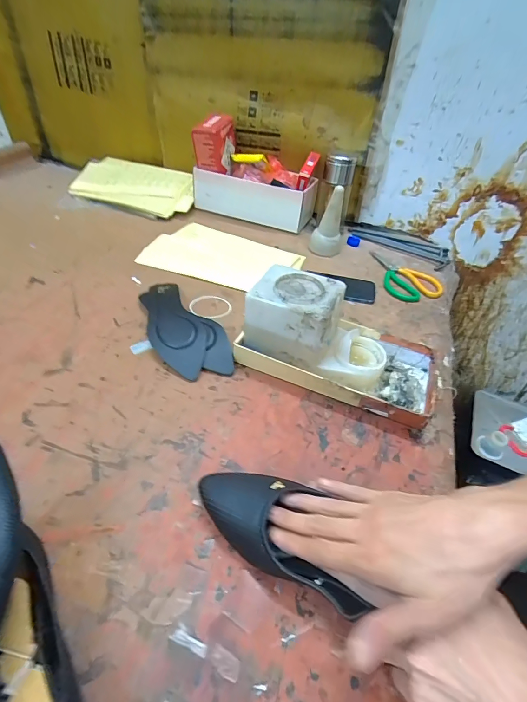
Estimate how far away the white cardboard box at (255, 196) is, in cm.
84.5
